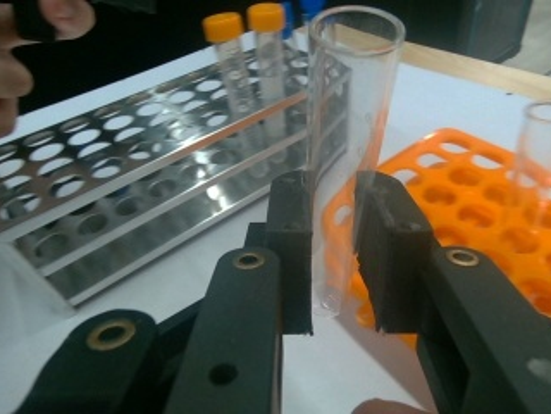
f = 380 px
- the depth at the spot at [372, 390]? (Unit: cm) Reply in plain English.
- From the lens, the spot at [372, 390] is about 17.6 centimeters away.
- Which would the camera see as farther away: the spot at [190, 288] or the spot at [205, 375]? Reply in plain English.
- Of the spot at [190, 288] and the spot at [205, 375], the one sitting further away is the spot at [190, 288].
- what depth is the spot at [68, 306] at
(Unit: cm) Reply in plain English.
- The distance from the camera to the spot at [68, 306] comes out to 23.4 centimeters.
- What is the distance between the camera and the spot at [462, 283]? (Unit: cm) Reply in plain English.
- The distance between the lens and the spot at [462, 283] is 6.4 centimeters.
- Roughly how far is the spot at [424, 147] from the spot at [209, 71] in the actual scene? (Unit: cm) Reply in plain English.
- The distance of the spot at [424, 147] from the spot at [209, 71] is about 18.0 centimeters.
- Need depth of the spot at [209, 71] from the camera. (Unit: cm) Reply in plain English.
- The scene depth at the spot at [209, 71] is 30.6 centimeters.
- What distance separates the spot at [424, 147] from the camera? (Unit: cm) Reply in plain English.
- From the lens, the spot at [424, 147] is about 23.0 centimeters away.
